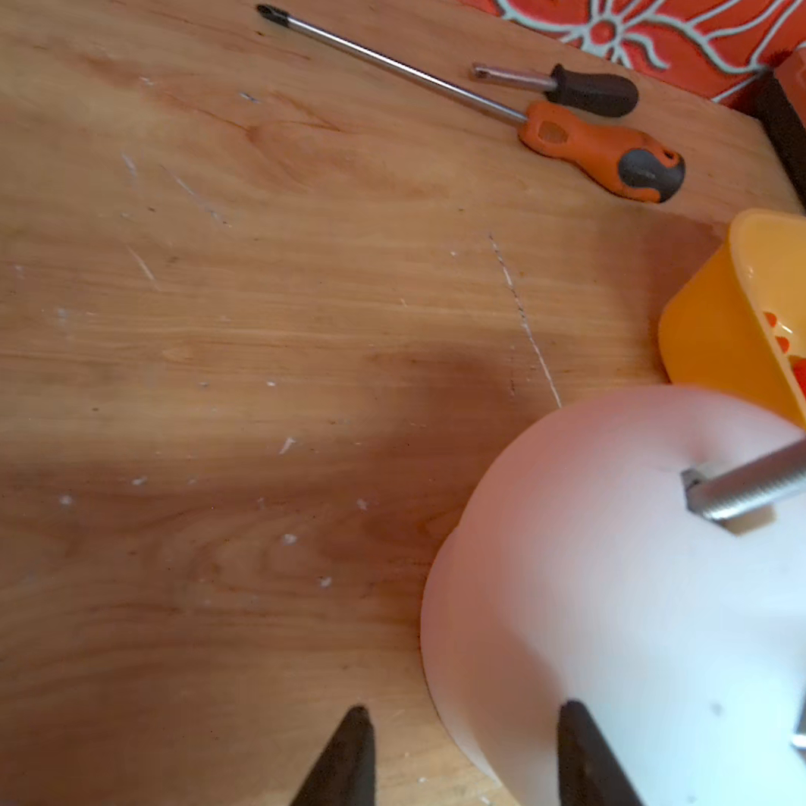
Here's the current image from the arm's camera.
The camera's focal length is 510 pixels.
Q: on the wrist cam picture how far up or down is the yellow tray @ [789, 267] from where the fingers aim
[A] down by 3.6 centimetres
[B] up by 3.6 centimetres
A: [B]
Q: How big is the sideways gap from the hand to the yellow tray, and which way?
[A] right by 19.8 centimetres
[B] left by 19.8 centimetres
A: [A]
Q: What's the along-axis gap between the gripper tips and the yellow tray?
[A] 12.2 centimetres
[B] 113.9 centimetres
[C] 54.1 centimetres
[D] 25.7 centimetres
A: [D]
